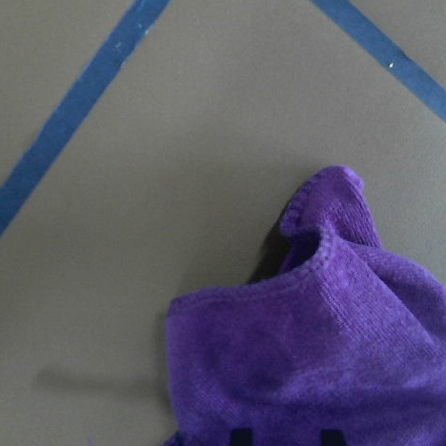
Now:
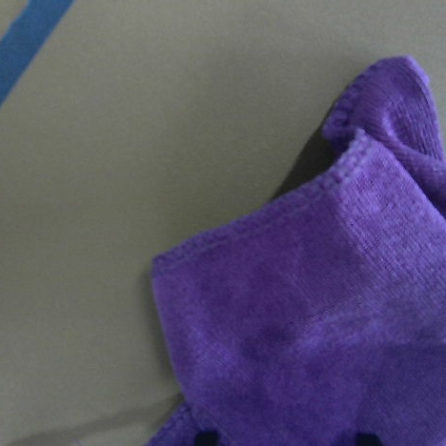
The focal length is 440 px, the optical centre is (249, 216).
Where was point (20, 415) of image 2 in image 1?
out of view
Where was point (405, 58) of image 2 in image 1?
[343, 169]
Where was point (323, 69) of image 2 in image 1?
[278, 175]
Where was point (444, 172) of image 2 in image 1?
[379, 260]
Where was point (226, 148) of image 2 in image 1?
[199, 242]
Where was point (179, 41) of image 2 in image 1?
[159, 160]
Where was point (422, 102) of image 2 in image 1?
[357, 206]
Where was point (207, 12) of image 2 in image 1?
[181, 137]
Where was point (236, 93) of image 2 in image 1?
[207, 198]
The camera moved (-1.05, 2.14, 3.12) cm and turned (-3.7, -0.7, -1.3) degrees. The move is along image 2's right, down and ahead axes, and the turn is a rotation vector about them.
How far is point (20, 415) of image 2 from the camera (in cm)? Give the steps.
Same point in image 1: out of view, so can't triangulate
Estimated depth ≈ 15.4 cm
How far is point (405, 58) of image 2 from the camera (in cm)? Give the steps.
Same point in image 1: (343, 169)
Lens distortion: small
Corrected for the turn = (343, 169) rotated by (3.7, 0.7, 1.3) degrees = (351, 142)
Parallax in y = 142 - 58 = 84 px
Pixels from centre = 142 - 216 = -74 px
Depth = (focal length · move down - pixels from centre · move ahead) / parallax = (440 · 2.14 - (-74) · 3.12) / 84 = (941.6 - (-230.88)) / 84 = 1172.48 / 84 = 14.0 cm
